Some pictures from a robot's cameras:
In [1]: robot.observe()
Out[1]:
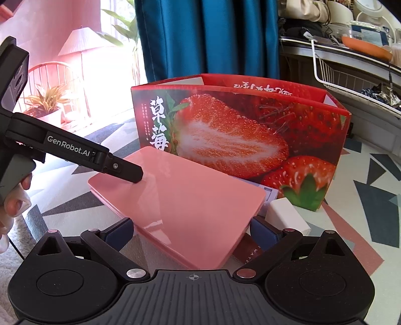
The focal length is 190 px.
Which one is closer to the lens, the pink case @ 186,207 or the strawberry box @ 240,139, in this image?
The pink case
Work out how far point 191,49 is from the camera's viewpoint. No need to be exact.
0.47 m
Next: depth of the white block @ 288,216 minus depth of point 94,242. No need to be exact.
0.08 m
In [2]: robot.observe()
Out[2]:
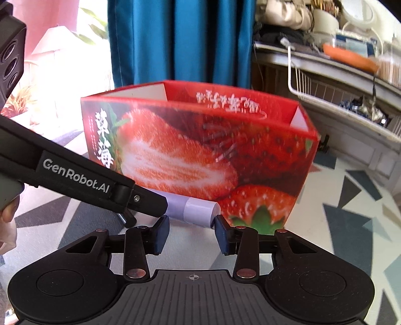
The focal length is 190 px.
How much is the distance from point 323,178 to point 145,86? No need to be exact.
0.41 m
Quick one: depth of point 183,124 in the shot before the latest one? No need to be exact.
0.25 m
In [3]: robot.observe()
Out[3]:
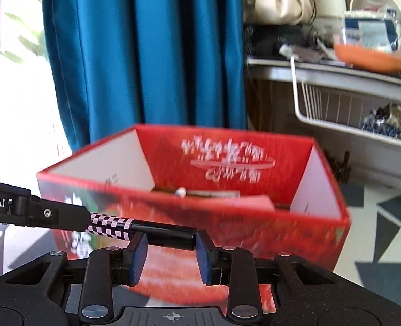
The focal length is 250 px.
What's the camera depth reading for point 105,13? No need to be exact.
0.41 m
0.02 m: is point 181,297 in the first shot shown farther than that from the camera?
Yes
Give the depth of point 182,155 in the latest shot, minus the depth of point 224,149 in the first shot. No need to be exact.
0.19 m
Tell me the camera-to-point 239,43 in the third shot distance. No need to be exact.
0.43 m
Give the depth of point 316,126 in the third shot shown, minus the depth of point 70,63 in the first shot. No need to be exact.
0.33 m
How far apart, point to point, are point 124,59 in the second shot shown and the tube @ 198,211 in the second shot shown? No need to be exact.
0.61 m
